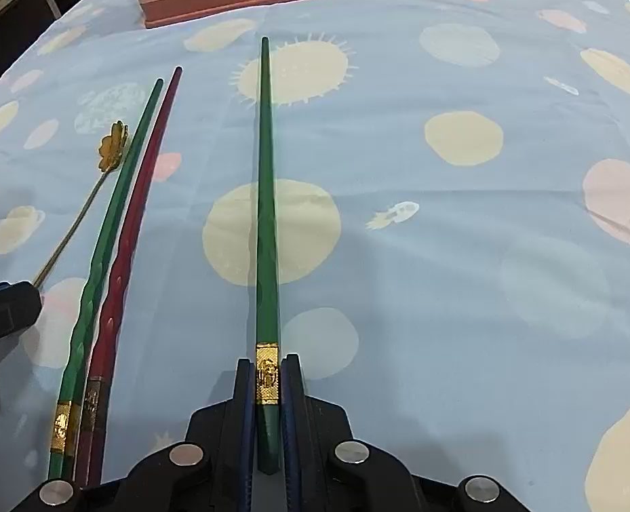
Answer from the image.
depth from camera for the spot at (x=310, y=57)
(a) 8.7 inches (b) 4.2 inches
a
Camera distance of the spot at (x=154, y=106)?
(a) 4.2 inches (b) 12.6 inches (c) 6.1 inches (d) 8.7 inches
d
How much further from the lens than the spot at (x=607, y=342) is the spot at (x=578, y=85)?
(a) 4.3 inches (b) 2.8 inches
b
Any idea how far the spot at (x=354, y=448) is from the spot at (x=154, y=106)?
(a) 8.6 inches (b) 15.4 inches (c) 4.8 inches
a
How far is the spot at (x=354, y=448) from where the picture was taken?
(a) 3.0 inches (b) 21.9 inches (c) 11.3 inches (d) 5.8 inches
a
